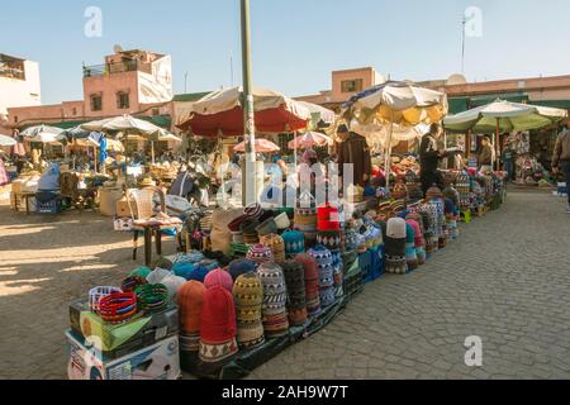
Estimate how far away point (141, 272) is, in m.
3.666
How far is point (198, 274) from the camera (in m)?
3.594
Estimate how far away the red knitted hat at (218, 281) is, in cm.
324.2
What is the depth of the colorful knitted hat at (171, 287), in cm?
331.7
